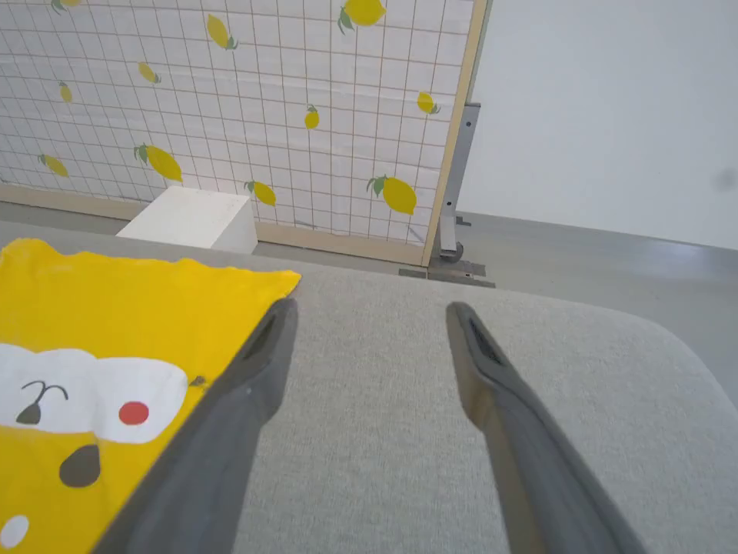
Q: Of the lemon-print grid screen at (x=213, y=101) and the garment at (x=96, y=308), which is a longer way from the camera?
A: lemon-print grid screen
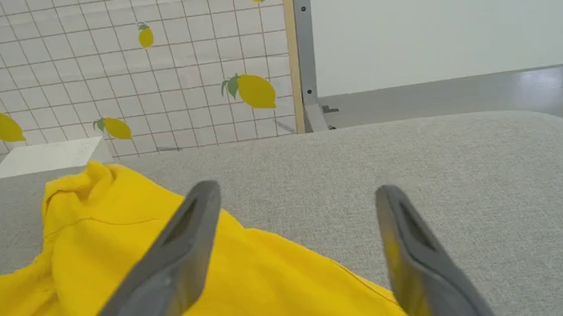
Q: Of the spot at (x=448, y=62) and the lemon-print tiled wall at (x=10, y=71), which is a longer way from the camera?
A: spot at (x=448, y=62)
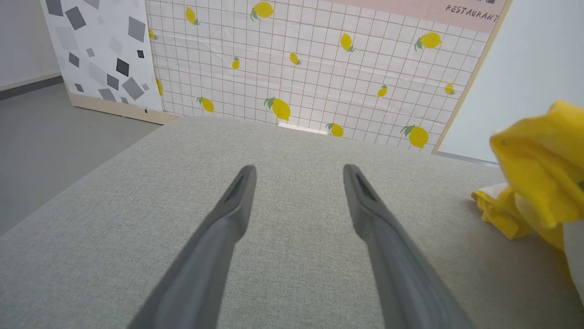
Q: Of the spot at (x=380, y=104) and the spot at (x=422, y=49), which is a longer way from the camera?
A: spot at (x=380, y=104)
